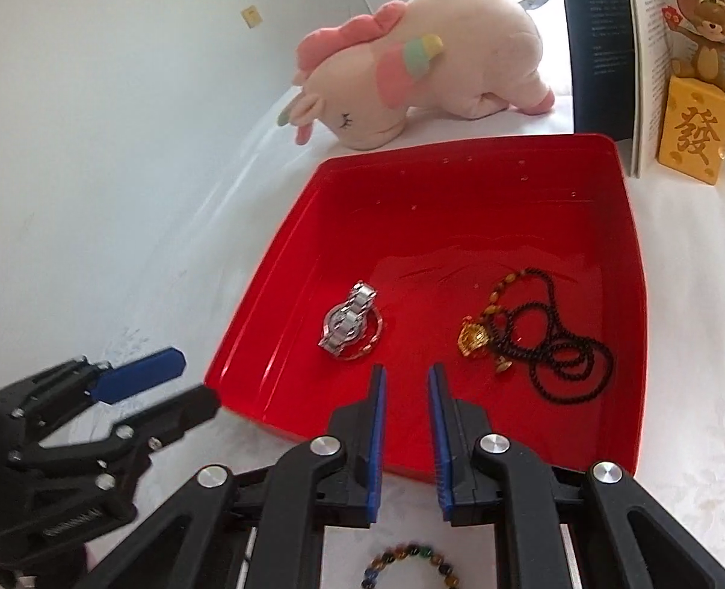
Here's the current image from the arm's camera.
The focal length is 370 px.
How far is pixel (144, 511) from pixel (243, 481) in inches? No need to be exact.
About 13 inches apart.
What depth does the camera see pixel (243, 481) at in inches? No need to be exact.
Close to 3 inches.
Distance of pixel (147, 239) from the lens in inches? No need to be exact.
41 inches from the camera.
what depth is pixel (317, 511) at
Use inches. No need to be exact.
Close to 3 inches.
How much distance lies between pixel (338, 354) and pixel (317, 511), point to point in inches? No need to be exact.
~8 inches
